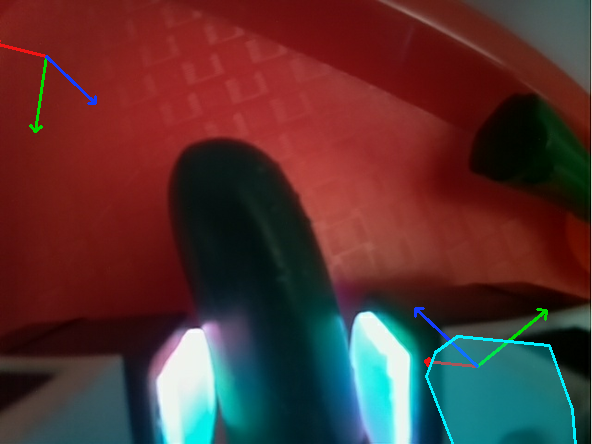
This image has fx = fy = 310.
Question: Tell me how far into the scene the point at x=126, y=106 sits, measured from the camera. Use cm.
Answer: 6.8

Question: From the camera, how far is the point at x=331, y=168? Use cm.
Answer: 6.9

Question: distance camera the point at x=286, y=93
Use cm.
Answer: 7.0

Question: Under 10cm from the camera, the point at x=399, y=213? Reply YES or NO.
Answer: YES

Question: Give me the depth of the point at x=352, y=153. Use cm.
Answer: 6.9

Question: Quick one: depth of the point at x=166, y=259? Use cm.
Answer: 6.6

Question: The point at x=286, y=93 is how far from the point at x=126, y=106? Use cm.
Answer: 3.7

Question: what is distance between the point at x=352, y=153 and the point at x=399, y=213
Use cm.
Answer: 1.8

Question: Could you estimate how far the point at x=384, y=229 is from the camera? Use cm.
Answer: 6.9

